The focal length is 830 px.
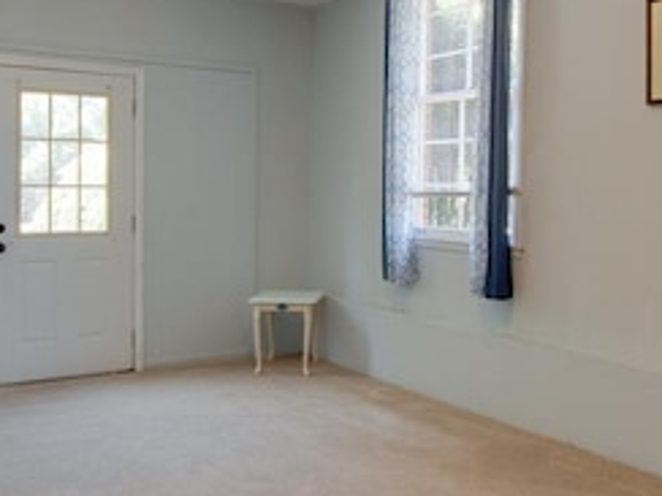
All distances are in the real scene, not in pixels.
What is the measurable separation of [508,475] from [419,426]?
2.73ft

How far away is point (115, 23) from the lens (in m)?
5.67

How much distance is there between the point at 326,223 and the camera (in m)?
6.27

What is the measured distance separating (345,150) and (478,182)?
175cm

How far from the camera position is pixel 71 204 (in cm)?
565

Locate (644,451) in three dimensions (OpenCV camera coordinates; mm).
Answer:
(1442, 923, 3771)

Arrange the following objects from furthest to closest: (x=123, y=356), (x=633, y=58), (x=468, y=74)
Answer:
(x=123, y=356) → (x=468, y=74) → (x=633, y=58)

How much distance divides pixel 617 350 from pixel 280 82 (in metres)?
3.45

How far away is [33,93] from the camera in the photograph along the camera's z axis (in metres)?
5.47

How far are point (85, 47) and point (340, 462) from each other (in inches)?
131

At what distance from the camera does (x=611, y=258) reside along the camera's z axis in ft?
12.9

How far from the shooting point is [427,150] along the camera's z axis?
519cm

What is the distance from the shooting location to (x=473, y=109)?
4.82 m

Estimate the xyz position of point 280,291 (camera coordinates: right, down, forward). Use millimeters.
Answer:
(-360, 313, 6309)

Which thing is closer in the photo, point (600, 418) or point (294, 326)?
point (600, 418)

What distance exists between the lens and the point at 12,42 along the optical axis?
535 centimetres

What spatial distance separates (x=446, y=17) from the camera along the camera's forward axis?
16.5ft

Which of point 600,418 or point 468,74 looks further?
point 468,74

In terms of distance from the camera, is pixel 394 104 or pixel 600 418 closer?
pixel 600 418

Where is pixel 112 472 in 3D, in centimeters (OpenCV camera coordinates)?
(-96, 99, 384)

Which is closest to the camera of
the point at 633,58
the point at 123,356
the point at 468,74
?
the point at 633,58

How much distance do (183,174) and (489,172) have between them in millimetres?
2520

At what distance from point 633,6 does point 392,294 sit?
2.48m
